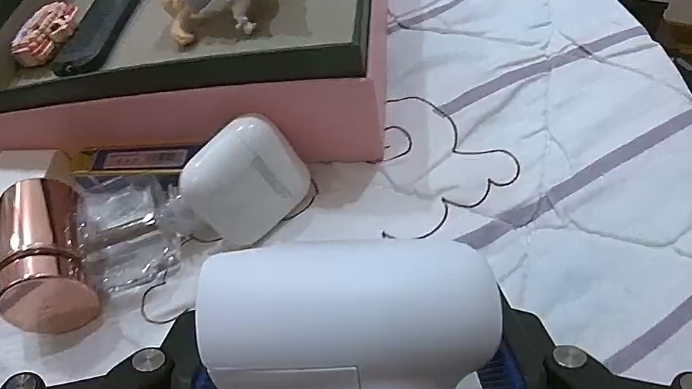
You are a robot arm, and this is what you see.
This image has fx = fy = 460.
Q1. Before I do anything, I need to know how wide the white earbud case seen at x=246, y=185 is.
A1. For the white earbud case seen at x=246, y=185, the width is 1.6 inches.

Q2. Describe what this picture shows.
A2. A white rounded object at the near edge, with dark gripper parts on either side, is in front of a white earbud case, a shiny copper-coloured cylinder, a clear plastic item and a pink and dark green box holding small items, all on a white quilted cloth with purple-grey stripes.

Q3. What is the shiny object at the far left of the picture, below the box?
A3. It is a copper-coloured metallic cylinder.

Q4. please estimate depth for the white earbud case seen at x=246, y=185
A4. The range from the camera to the white earbud case seen at x=246, y=185 is 6.2 inches.

